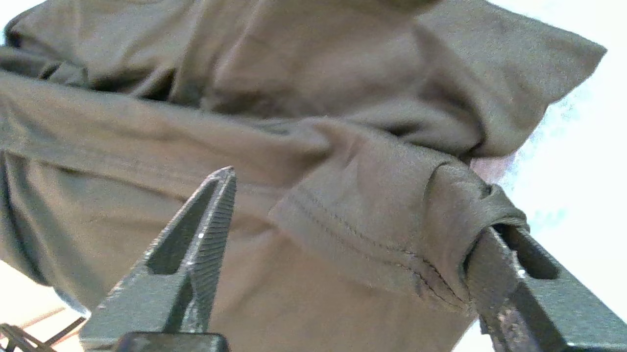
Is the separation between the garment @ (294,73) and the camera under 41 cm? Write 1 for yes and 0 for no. 1
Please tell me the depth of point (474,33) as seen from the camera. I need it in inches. About 6.2 in
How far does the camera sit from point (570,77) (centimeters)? About 14.4 cm
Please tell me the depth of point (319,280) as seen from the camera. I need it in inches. About 7.7 in
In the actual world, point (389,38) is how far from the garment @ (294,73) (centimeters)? About 6.0 cm
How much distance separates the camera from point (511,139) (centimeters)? About 15.1 cm
